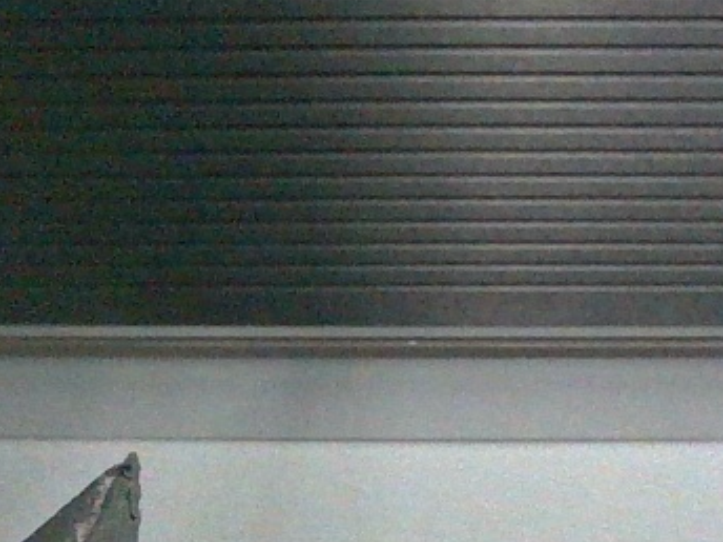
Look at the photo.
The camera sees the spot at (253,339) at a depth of 84.2cm.
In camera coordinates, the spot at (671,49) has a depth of 67.6cm.
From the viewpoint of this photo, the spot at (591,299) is 78.8cm away.
